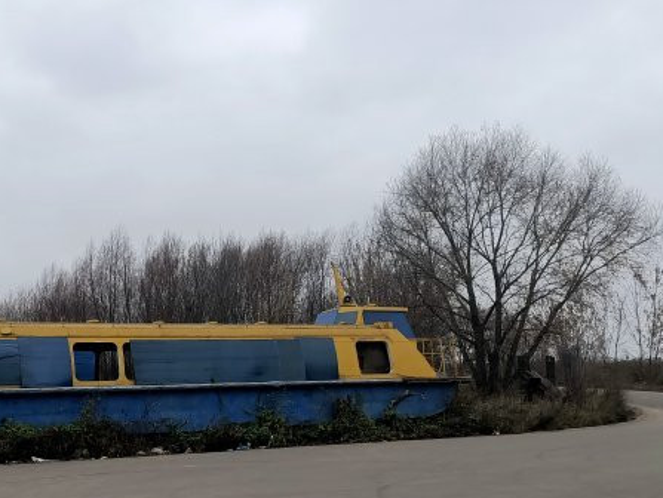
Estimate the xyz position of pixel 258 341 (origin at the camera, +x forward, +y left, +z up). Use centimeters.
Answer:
(2162, 164, -209)

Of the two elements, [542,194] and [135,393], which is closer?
[135,393]

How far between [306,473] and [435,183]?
28347 mm

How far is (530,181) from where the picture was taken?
134 ft

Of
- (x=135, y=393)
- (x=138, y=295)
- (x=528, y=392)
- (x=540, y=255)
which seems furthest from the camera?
(x=138, y=295)

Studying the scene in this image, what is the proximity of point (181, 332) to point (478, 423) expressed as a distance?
7.77 meters

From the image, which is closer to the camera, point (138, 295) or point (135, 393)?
point (135, 393)

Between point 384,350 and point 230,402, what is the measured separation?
4543 mm

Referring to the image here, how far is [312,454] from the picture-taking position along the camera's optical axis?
17.9 m

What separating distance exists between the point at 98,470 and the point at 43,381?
13.7 feet

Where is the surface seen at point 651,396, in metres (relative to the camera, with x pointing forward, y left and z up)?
(48.79, -15.09, -7.14)

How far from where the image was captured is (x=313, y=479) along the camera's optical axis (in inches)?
535

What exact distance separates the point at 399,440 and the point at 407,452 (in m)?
3.44

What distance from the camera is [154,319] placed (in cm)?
4510

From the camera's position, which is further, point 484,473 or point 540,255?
point 540,255

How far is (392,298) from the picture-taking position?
44.7 meters

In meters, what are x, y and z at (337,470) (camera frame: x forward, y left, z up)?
(14.86, -0.08, -3.40)

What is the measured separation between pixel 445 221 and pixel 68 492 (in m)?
30.6

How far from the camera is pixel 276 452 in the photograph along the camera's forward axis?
18.4m

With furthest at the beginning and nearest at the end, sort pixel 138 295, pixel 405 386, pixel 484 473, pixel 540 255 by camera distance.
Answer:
1. pixel 138 295
2. pixel 540 255
3. pixel 405 386
4. pixel 484 473

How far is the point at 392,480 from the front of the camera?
13434 millimetres

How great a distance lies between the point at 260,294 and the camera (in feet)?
152

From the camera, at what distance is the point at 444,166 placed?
41.8 m
